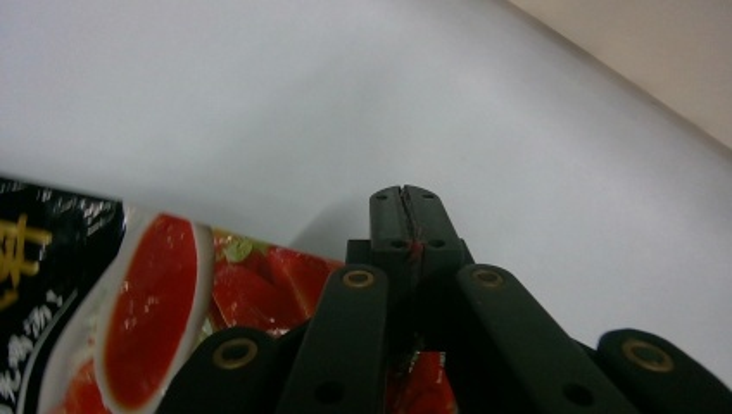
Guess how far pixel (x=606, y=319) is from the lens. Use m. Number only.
0.126
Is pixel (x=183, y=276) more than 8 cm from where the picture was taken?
Yes
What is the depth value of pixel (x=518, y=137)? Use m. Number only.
0.146
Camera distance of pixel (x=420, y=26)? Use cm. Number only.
15.9
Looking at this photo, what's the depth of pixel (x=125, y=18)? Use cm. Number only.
15.3
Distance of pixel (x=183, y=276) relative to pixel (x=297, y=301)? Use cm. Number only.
3.1
